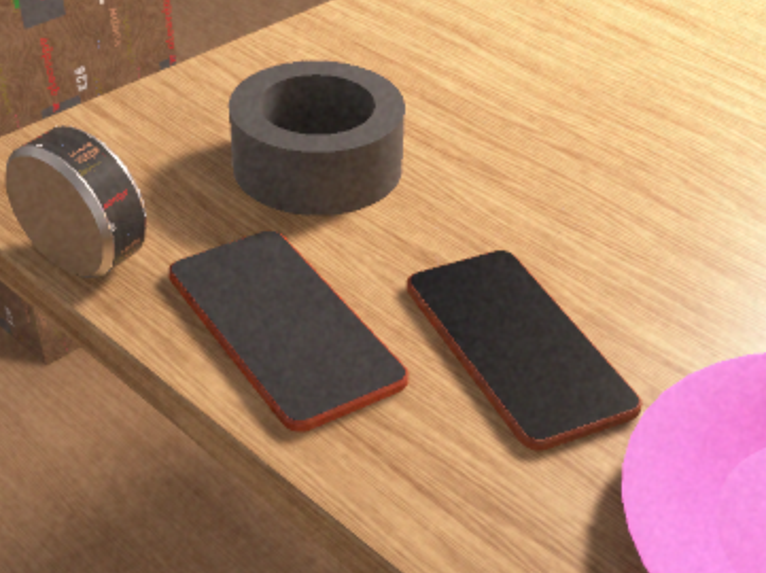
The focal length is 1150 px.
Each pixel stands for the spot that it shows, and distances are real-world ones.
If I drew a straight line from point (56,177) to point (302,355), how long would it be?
0.168m
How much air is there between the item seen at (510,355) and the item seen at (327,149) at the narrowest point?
0.080m
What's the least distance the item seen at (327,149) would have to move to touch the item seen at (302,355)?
0.030m
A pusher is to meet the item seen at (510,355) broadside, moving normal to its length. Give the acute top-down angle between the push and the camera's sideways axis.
27 degrees
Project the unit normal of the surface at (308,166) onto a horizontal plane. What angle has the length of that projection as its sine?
90 degrees
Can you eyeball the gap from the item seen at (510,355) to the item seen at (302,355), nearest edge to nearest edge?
0.032m
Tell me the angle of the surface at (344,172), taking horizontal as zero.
90 degrees
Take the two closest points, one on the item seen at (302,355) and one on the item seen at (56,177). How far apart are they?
0.020m
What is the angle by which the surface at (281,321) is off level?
0 degrees
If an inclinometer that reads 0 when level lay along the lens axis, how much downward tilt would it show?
39 degrees
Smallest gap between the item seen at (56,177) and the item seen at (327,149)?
0.094m
